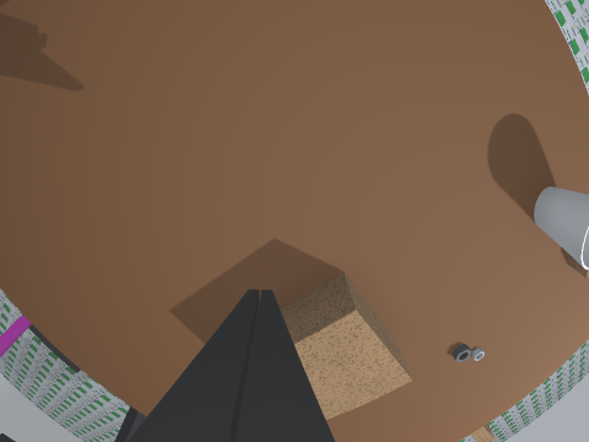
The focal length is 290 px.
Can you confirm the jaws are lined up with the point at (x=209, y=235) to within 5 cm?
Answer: no
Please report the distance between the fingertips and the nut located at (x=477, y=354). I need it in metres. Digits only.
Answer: 0.428
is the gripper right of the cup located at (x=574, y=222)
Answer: no
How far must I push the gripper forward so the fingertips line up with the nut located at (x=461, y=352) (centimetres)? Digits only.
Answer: 15.5
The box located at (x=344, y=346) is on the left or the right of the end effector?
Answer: right
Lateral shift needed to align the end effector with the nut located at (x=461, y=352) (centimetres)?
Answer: 27.0 to the right
